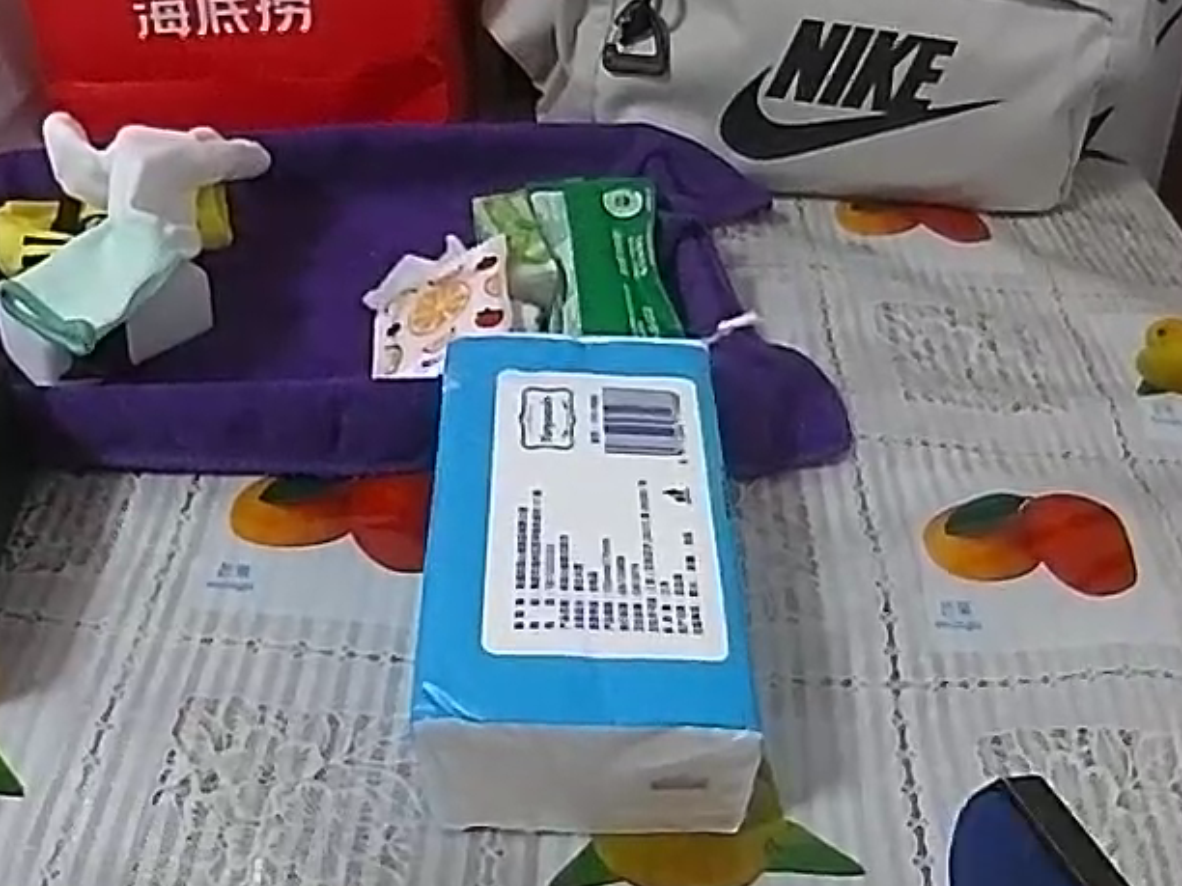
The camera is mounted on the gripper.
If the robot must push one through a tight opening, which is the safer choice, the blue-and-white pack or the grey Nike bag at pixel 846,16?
the blue-and-white pack
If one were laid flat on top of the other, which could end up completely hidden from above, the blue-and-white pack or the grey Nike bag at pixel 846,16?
the blue-and-white pack
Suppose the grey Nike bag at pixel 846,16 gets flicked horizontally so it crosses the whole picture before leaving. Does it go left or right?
left
